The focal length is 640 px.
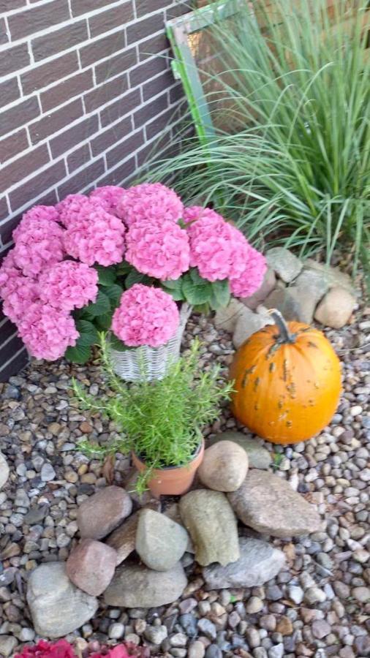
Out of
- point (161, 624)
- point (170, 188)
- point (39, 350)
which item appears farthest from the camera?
point (170, 188)

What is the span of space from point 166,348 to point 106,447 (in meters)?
0.38

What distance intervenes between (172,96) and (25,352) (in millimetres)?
1421

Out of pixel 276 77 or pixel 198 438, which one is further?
pixel 276 77

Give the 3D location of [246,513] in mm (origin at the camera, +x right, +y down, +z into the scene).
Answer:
(168, 501, 1724)

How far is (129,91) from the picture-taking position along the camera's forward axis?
261 centimetres

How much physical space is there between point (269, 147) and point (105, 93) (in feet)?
2.21

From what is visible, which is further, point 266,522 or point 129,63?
point 129,63

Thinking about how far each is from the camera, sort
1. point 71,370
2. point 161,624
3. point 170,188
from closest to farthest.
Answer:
point 161,624
point 71,370
point 170,188

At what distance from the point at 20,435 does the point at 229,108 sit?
5.44ft

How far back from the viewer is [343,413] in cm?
219

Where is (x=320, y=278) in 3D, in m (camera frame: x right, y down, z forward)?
(0.54, -0.20, 2.51)

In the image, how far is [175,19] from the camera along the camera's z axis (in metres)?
2.75

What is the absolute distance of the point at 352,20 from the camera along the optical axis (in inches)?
108

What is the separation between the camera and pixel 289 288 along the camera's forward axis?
2.47 metres

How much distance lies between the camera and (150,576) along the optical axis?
1621 mm

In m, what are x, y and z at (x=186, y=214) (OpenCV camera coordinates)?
(0.00, -0.38, 2.13)

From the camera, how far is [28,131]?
2.06 meters

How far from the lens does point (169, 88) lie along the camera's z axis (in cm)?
291

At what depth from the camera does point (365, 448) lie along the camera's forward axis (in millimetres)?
2068

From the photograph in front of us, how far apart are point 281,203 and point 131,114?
2.40ft

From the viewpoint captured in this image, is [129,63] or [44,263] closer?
[44,263]

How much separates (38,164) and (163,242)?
609mm
